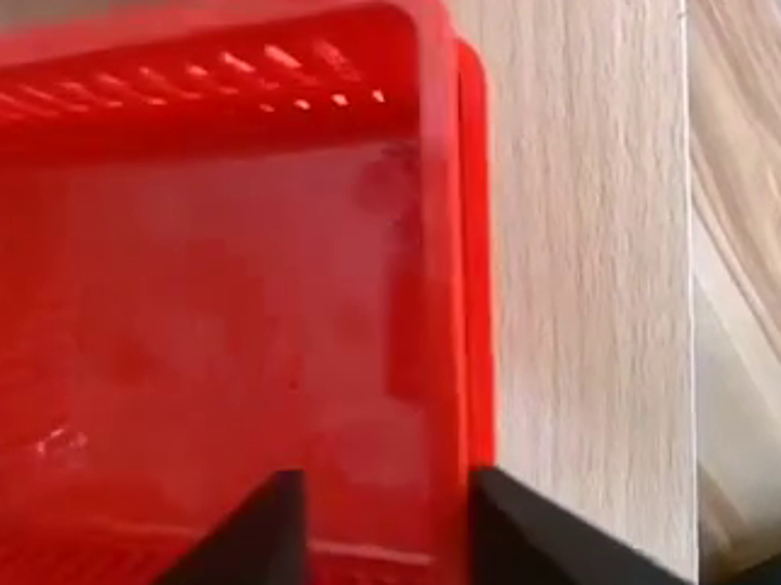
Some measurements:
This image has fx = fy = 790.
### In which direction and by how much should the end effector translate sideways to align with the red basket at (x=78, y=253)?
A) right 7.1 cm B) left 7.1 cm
B

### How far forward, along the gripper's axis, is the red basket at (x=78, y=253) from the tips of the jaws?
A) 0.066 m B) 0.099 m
B

